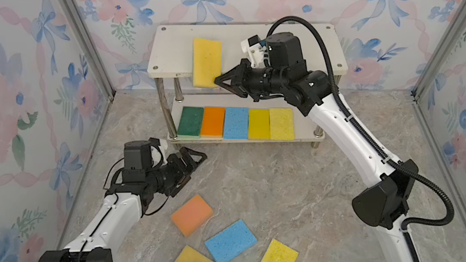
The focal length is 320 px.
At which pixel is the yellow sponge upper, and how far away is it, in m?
(258, 120), 1.040 m
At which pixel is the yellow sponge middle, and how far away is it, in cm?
(281, 119), 104.7 cm
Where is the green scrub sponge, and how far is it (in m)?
(191, 118), 1.041 m
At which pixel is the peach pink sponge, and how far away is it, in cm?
(191, 216), 90.9 cm
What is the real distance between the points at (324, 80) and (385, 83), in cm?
73.6
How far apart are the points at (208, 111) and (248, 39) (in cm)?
36.0
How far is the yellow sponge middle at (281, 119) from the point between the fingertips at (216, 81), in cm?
33.6
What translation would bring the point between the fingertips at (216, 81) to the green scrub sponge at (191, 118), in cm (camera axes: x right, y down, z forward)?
-10.2, 8.4, 25.9
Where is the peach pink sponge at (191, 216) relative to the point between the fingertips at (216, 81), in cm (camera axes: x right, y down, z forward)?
-8.2, 36.3, 12.7
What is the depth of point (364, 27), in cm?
105.9
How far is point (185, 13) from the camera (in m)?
1.023
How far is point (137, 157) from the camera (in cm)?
68.5
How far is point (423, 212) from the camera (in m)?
0.931
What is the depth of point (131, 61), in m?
1.157
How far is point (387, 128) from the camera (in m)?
1.131
